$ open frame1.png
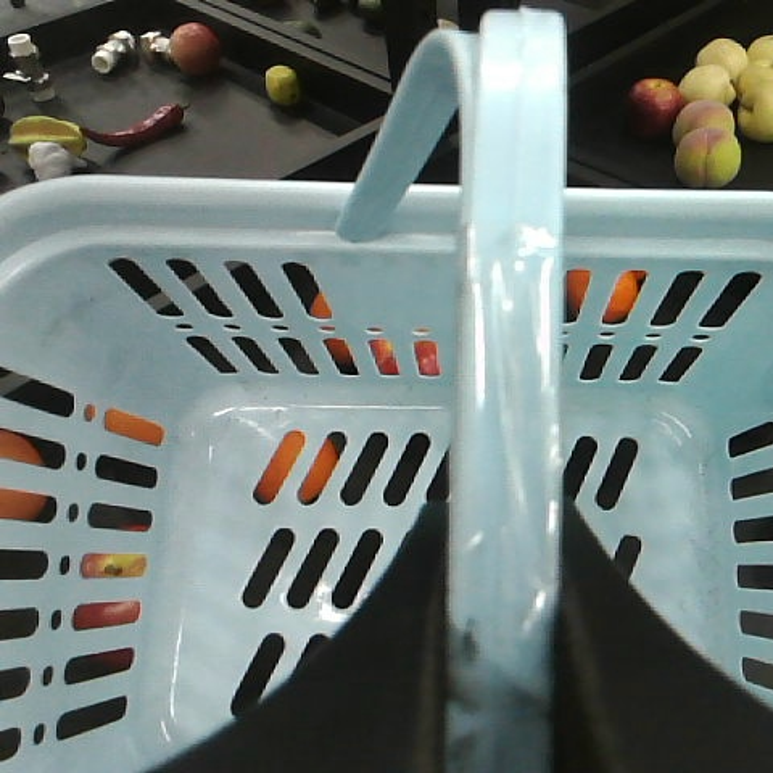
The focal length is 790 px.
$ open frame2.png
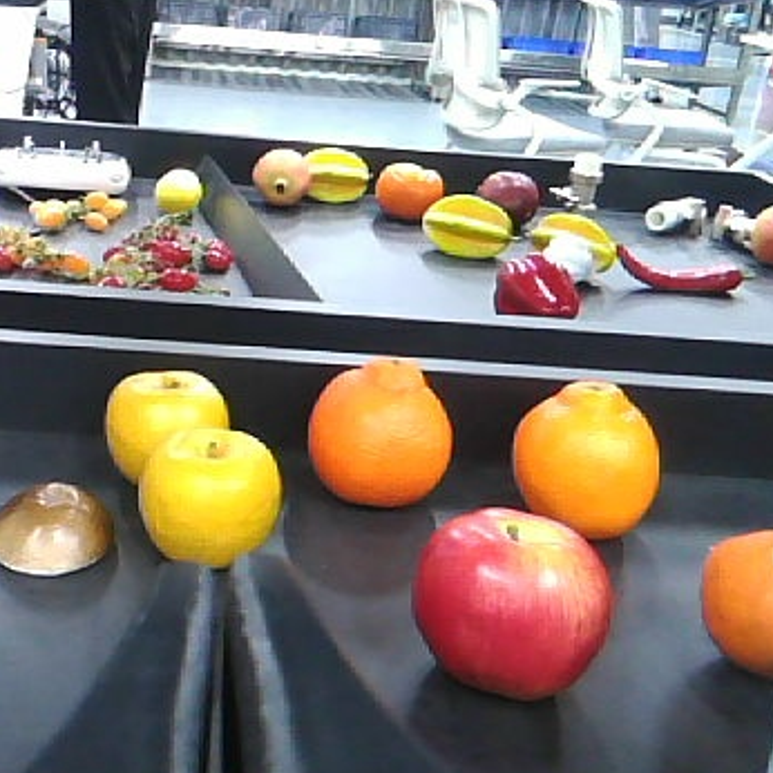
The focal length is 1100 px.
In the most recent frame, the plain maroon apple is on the right.
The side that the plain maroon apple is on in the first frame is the right.
